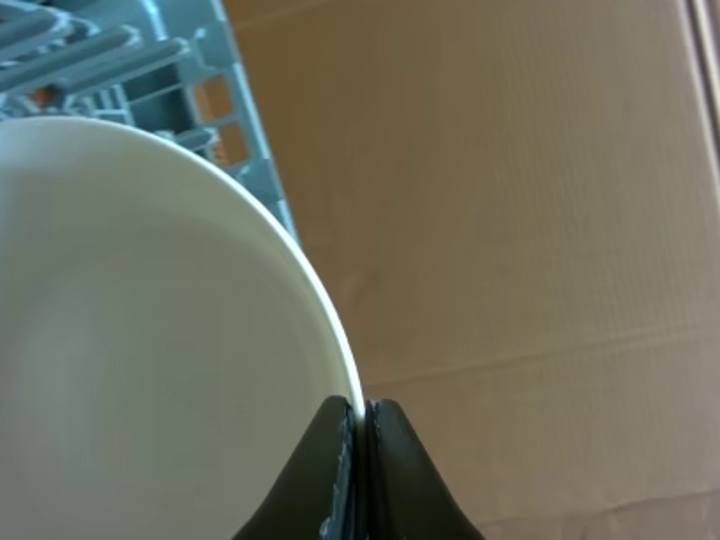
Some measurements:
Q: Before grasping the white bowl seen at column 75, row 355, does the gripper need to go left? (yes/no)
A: yes
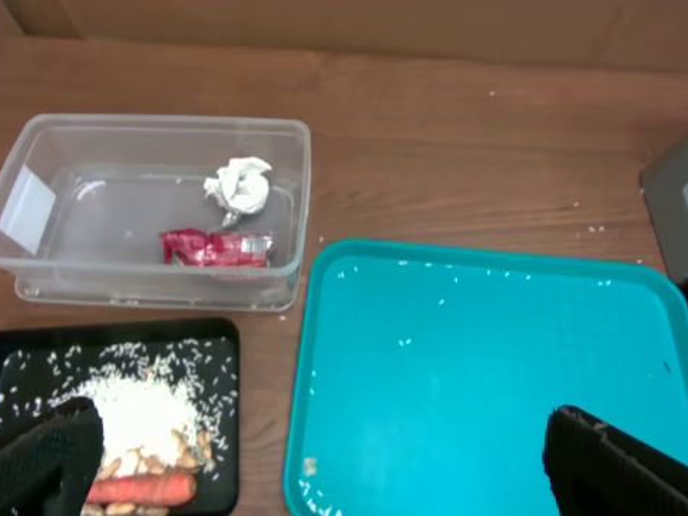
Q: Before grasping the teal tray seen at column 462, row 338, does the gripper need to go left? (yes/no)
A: no
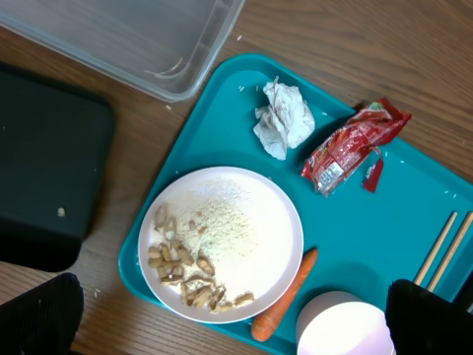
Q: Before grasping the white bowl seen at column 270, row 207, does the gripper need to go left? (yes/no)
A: no
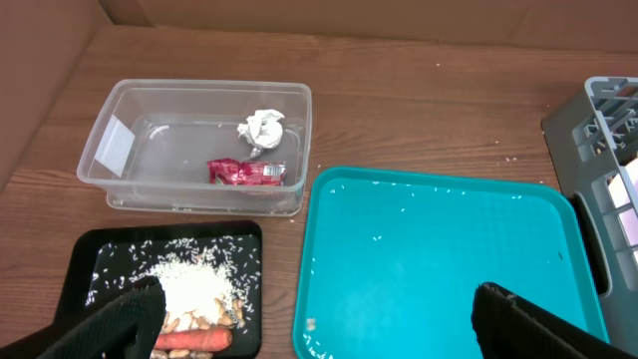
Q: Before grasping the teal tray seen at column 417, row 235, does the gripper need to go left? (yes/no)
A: no
